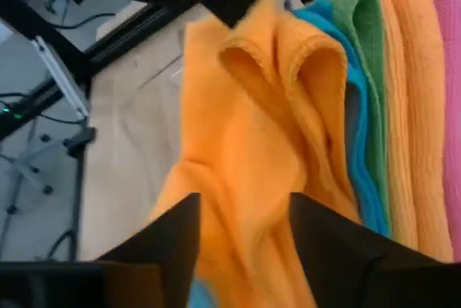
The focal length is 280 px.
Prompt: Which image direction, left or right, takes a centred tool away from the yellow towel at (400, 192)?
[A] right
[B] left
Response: [B]

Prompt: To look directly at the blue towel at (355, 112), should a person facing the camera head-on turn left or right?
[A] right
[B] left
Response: [B]

